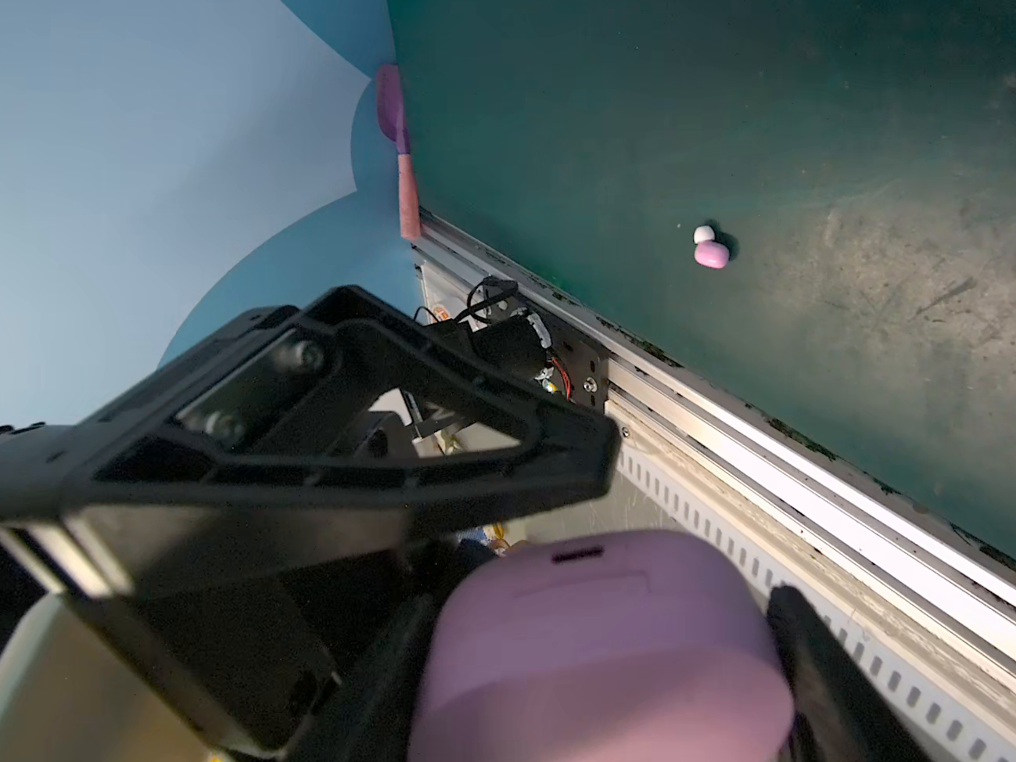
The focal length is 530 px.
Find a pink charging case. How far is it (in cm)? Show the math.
Location: (604, 692)
Endpoints: (416, 713), (773, 644)
Size in the image = √((773 - 416)² + (713 - 644)²) = 364 px
Actual size ≈ 5.2 cm
Depth = focal length · actual size / size in the image = 530 · 5.2 / 364 = 7.6 cm
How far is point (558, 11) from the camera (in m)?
0.373
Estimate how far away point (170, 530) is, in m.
0.088
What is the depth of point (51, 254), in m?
0.528
